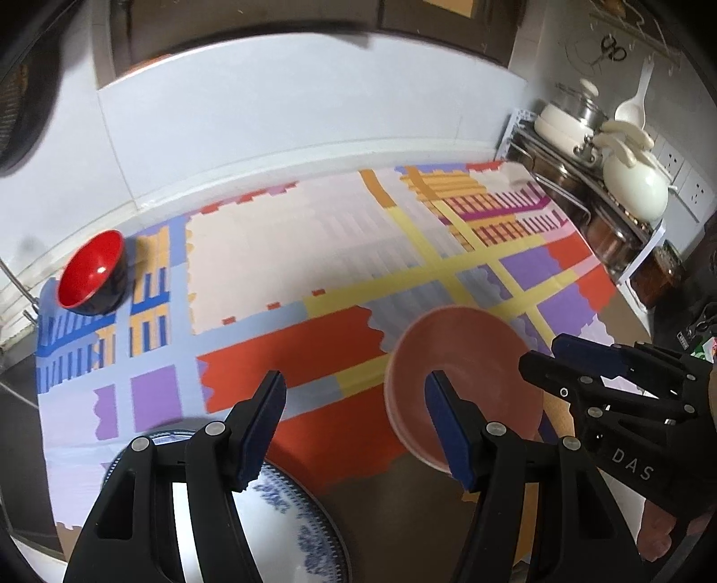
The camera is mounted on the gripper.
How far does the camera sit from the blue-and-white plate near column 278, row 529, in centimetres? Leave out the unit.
14.4
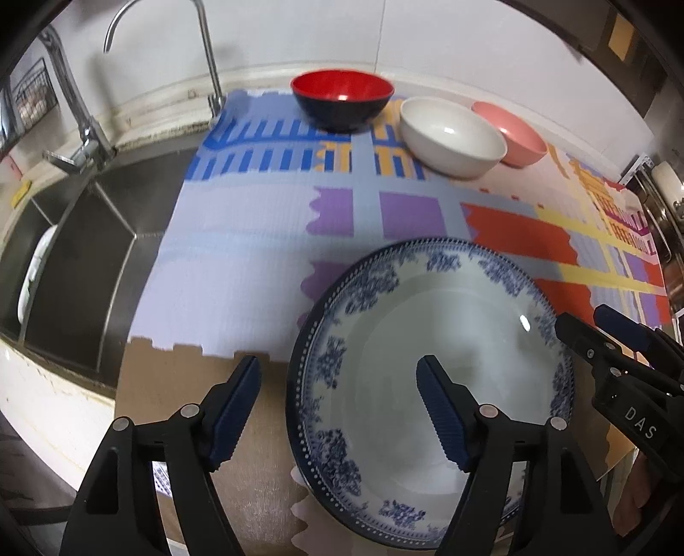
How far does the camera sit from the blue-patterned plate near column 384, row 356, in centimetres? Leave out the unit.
16.4
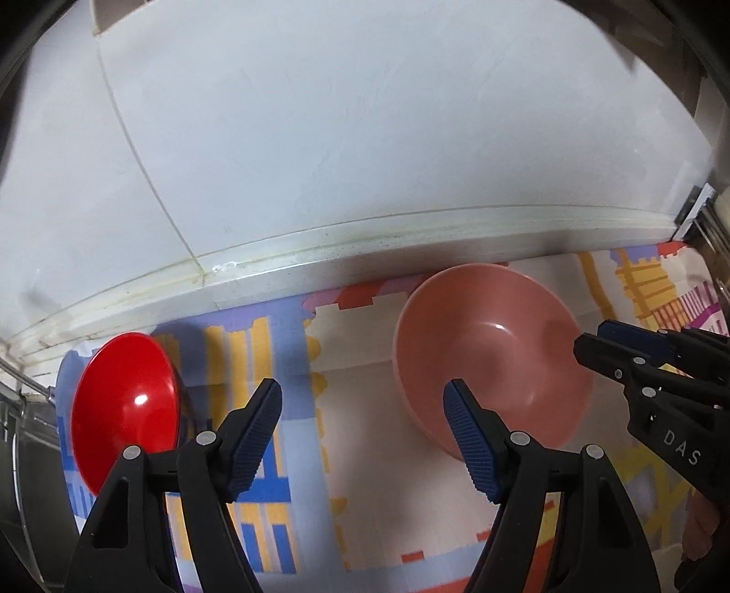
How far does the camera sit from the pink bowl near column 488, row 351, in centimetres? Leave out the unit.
18.2
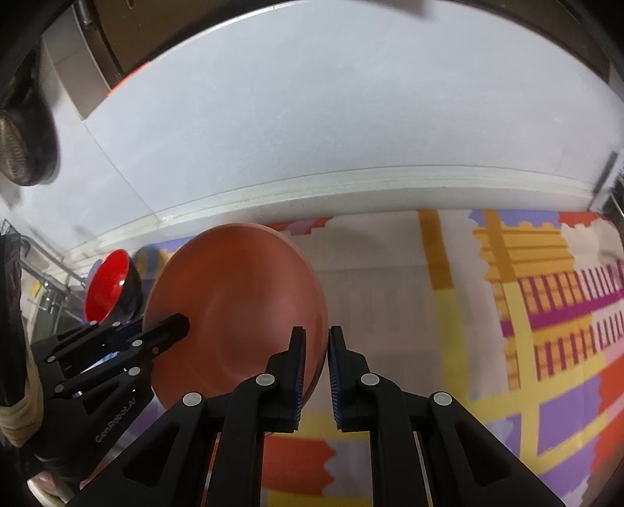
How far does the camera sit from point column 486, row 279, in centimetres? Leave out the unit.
21.0
